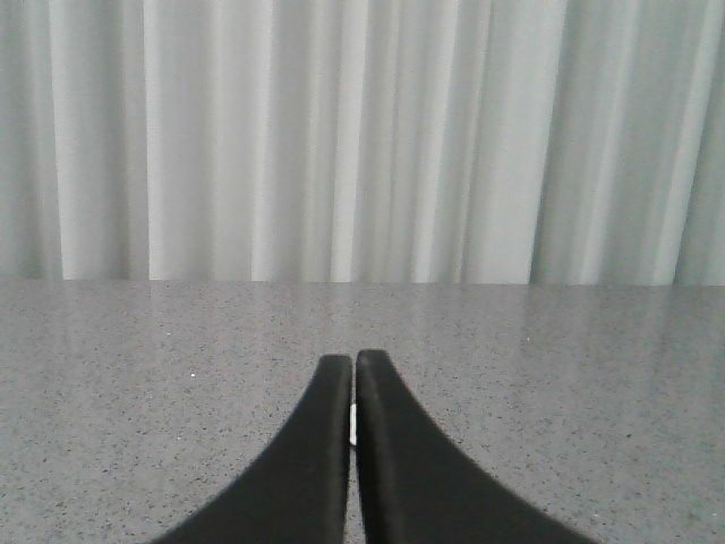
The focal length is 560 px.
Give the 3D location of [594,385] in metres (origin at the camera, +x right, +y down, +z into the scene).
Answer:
(0.239, 0.136, 0.555)

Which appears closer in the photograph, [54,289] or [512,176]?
[54,289]

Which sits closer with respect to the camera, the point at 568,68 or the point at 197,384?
the point at 197,384

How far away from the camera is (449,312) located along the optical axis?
2.380 feet

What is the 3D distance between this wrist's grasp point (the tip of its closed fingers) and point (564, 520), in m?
0.328

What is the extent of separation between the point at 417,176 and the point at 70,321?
0.488m

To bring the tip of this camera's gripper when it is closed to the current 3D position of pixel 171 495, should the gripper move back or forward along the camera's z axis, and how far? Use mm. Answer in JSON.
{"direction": "forward", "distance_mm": 259}

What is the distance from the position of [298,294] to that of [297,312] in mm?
62

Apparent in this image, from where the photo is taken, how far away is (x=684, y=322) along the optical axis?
0.738 metres

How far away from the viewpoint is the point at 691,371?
597 millimetres

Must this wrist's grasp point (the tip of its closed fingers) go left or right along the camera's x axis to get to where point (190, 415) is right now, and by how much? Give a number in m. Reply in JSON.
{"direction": "left", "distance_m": 0.133}

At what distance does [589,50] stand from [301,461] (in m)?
0.860

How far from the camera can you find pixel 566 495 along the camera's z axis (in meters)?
0.400

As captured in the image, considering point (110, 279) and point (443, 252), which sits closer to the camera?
point (110, 279)

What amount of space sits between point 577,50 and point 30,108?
75.7 cm

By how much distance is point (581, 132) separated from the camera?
0.829 meters

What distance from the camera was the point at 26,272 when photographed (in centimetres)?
80.3

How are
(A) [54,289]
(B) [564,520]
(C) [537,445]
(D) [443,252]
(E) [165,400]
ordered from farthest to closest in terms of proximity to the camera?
(D) [443,252], (A) [54,289], (E) [165,400], (C) [537,445], (B) [564,520]

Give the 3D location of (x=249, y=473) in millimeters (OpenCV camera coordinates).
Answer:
(-13, 30, 74)

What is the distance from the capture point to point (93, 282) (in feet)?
2.493

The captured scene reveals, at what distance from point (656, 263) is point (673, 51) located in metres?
0.316

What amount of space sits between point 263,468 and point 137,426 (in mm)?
424

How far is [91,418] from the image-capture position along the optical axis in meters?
0.459

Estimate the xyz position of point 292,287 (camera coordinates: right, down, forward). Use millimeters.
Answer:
(-80, 56, 782)

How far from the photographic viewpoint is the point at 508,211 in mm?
838

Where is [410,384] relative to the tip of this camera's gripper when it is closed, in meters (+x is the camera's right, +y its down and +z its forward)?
(0.058, 0.102, 0.417)

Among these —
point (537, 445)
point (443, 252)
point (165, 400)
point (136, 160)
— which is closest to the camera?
point (537, 445)
